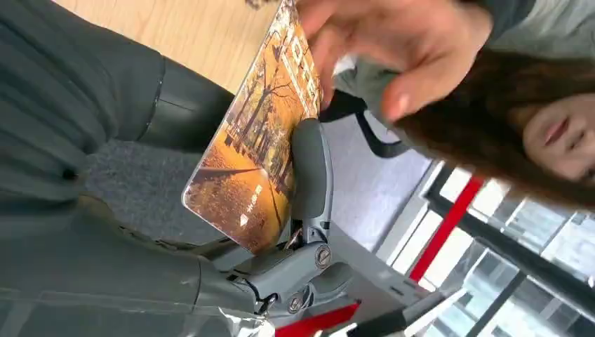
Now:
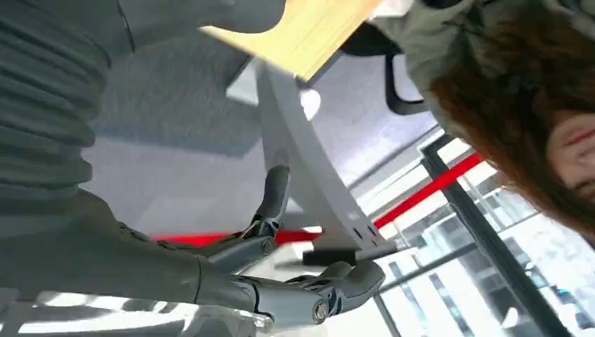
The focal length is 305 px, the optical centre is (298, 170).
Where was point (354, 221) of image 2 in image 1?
[388, 279]
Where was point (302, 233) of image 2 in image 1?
[338, 311]
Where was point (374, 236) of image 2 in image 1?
[414, 289]
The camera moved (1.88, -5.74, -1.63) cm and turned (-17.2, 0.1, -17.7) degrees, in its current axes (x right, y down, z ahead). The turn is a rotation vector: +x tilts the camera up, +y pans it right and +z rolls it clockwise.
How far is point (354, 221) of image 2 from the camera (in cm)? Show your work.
In image 1: (388, 279)
Lens distortion: small
Without the rotation = (388, 279) rotated by (17.2, -0.1, 17.7) degrees = (360, 205)
Shift in y = 205 - 221 = -16 px
Pixels from centre = 205 - 170 = 35 px
Depth = (focal length * move down - pixels from centre * move ahead) / shift = (305 * (-5.74) - 35 * (-1.63)) / (-16) = (-1750.7 - (-57.05)) / (-16) = -1693.65 / (-16) = 105.9 cm
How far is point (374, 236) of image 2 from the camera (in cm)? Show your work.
In image 1: (414, 289)
Lens distortion: small
Without the rotation = (414, 289) rotated by (17.2, -0.1, 17.7) degrees = (379, 220)
Shift in y = 220 - 236 = -16 px
Pixels from centre = 220 - 170 = 50 px
Depth = (focal length * move down - pixels from centre * move ahead) / shift = (305 * (-5.74) - 50 * (-1.63)) / (-16) = (-1750.7 - (-81.5)) / (-16) = -1669.2 / (-16) = 104.3 cm
